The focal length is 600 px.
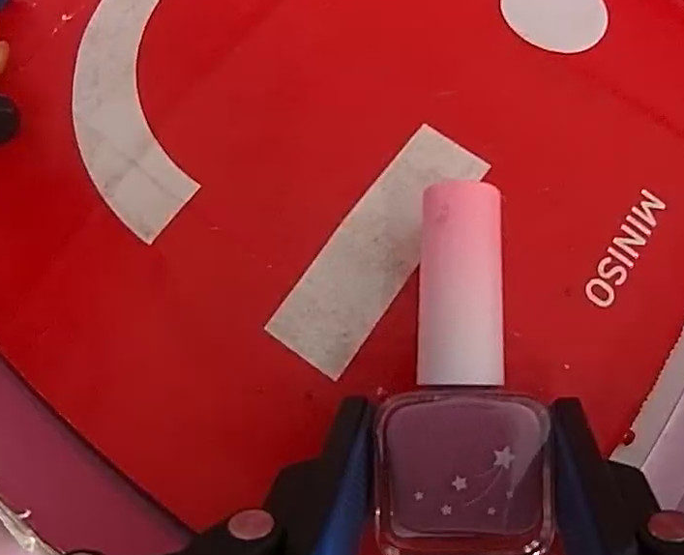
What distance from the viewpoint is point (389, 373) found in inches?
5.11

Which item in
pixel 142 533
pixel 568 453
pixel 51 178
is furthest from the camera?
pixel 51 178

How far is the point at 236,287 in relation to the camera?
0.14 meters

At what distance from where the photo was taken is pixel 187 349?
0.433 ft

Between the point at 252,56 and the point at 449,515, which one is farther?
the point at 252,56

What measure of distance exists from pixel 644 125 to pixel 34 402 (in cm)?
17.2

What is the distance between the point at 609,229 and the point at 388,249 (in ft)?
0.18

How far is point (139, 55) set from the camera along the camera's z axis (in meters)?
0.15

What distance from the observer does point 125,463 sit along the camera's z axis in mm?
125

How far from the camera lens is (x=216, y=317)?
0.439 feet

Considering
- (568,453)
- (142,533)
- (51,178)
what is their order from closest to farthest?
(568,453) < (142,533) < (51,178)

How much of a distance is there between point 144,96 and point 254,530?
115 millimetres

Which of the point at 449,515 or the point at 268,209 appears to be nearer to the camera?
the point at 449,515

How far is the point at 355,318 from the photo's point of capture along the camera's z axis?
133 millimetres

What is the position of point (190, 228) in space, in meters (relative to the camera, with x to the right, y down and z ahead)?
(-0.037, -0.011, 0.139)

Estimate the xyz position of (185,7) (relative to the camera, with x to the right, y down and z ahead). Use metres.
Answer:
(-0.048, -0.076, 0.155)

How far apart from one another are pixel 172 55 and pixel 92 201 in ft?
0.15

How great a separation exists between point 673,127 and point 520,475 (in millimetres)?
105

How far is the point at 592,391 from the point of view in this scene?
12.6 cm

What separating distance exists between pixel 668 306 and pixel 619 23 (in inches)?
3.33

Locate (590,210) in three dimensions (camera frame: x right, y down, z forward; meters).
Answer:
(0.061, -0.017, 0.137)

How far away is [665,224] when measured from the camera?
0.13 meters

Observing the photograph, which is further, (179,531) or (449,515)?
(179,531)
